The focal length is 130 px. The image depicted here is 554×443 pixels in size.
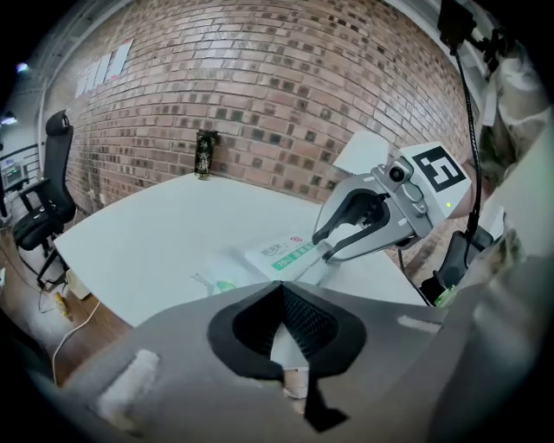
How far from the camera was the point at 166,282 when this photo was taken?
13.4 cm

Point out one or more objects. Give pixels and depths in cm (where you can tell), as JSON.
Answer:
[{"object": "black office chair", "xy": [38, 208]}, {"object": "dark can", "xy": [205, 154], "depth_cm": 45.8}, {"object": "pack", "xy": [291, 254]}]

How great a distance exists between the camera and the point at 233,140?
50.7 centimetres

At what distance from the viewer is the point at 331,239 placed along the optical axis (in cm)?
36.3

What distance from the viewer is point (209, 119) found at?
45.7cm

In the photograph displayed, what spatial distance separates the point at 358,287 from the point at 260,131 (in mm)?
627

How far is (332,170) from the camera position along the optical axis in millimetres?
568

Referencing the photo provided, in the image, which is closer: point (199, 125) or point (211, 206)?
point (211, 206)

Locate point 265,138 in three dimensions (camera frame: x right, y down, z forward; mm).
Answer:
(-53, -349, 506)

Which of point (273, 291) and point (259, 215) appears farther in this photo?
point (259, 215)

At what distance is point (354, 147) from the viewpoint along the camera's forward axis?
398 mm

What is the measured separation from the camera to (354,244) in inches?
4.69

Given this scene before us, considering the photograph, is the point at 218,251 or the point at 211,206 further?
the point at 211,206

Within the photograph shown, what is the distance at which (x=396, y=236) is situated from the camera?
109 mm

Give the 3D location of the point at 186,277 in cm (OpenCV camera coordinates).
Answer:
(-12.8, 8.2, 15.3)

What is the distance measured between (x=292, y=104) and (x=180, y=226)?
59.6cm

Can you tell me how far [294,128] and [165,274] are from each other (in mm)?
623

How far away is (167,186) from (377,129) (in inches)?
36.02
